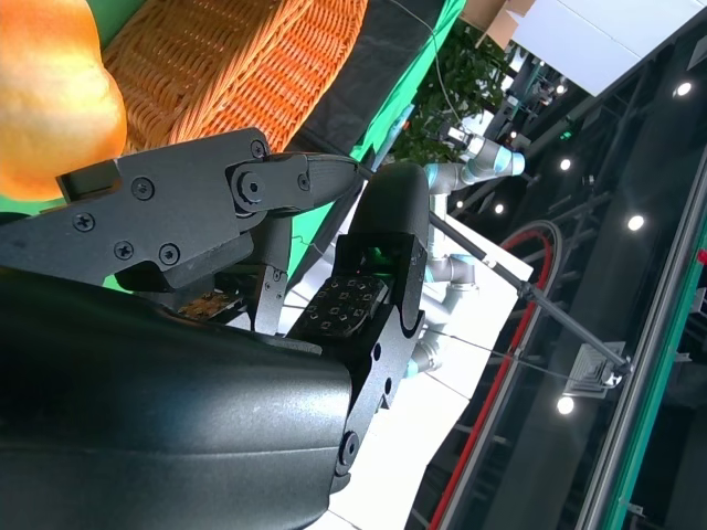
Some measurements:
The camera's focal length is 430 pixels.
The point at (382, 452) and the point at (246, 140) differ in depth, and the closer of them is the point at (246, 140).
The camera sees the point at (212, 27) at a depth of 0.26 m.
The camera sees the point at (631, 325) at a depth of 3.06 m.
Seen from the camera, of the point at (624, 509) and the point at (113, 130) the further one is the point at (624, 509).
By my estimate, the point at (496, 499) is 3.45 m from the camera.
The real-world distance between the point at (246, 140) and the point at (624, 509) is approximately 2.96 m.
